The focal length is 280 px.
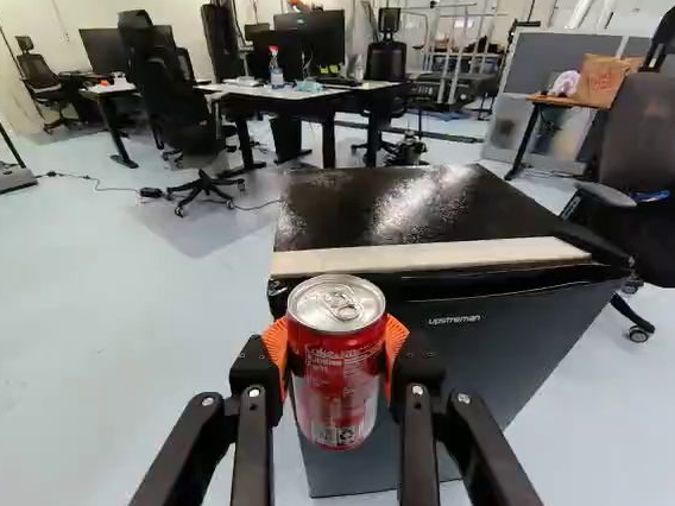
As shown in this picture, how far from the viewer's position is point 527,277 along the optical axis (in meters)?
0.362

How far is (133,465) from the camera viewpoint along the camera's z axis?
0.816m

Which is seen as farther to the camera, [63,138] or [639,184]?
[63,138]

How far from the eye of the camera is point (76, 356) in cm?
114.8

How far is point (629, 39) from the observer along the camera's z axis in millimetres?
2363

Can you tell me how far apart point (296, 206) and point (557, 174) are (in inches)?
141.89

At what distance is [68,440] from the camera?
2.864 feet

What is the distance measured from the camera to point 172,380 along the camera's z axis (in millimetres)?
1061

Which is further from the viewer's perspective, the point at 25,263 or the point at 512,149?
the point at 512,149

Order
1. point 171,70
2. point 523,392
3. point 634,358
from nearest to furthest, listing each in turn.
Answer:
point 523,392 < point 634,358 < point 171,70

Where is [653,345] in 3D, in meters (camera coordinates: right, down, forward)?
(1.418, 0.411, 1.196)

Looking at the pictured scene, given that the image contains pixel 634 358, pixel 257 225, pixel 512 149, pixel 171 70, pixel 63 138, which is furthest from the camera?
pixel 63 138

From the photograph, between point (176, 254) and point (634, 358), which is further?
point (176, 254)

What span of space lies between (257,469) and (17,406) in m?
1.537

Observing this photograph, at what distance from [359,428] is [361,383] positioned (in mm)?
41

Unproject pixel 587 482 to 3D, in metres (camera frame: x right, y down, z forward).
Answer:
(0.762, 0.697, 0.774)

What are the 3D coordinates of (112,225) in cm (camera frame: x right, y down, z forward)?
(-165.5, -20.2, 209.1)

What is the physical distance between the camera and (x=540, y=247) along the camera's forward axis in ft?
1.298

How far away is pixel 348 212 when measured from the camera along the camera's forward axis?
48.9 cm

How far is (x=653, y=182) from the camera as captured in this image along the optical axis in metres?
1.194

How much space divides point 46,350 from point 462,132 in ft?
16.574

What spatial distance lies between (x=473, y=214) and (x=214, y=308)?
4.207 ft

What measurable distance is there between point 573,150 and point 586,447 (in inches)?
120.63
